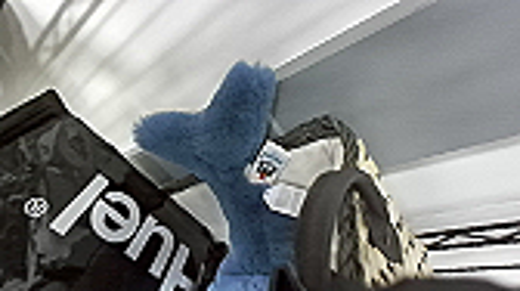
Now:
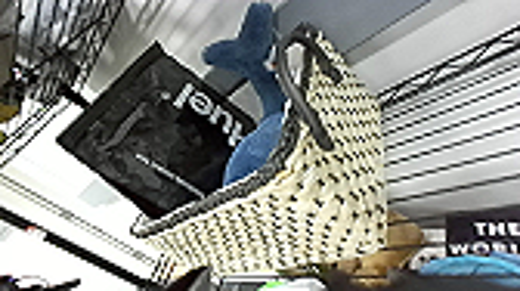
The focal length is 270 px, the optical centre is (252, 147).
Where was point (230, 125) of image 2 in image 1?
[167, 258]
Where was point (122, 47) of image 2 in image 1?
[13, 82]
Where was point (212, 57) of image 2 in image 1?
[149, 139]
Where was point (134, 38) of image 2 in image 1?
[32, 72]
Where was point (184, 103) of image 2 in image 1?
[78, 222]
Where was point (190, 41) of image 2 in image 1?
[124, 92]
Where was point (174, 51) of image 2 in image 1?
[95, 102]
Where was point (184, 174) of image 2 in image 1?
out of view
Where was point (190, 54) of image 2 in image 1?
[121, 110]
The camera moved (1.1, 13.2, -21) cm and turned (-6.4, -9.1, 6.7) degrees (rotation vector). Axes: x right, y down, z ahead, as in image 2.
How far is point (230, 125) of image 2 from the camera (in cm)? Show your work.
Match in image 1: (167, 258)
Lens distortion: small
With the camera's turn undone = (167, 258) rotated by (6.4, 9.1, -6.7) degrees = (225, 227)
Disparity in y = 227 - 125 = 102 px
Pixels from centre = 227 - 147 = 80 px
Depth = (focal length * move down - pixels from centre * move ahead) / disparity = (270 * 13.2 - 80 * (-21)) / 102 = (3564 - (-1680)) / 102 = 5244 / 102 = 51.4 cm
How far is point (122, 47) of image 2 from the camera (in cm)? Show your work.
Match in image 1: (13, 82)
Lens distortion: small
With the camera's turn undone = (13, 82) rotated by (6.4, 9.1, -6.7) degrees = (69, 83)
Disparity in x = 69 - 122 = -53 px
Pixels from centre = 69 - 252 = -183 px
Depth = (focal length * move right - pixels from centre * move ahead) / disparity = (270 * 1.1 - (-183) * (-21)) / (-53) = (297 - 3843) / (-53) = -3546 / (-53) = 66.9 cm
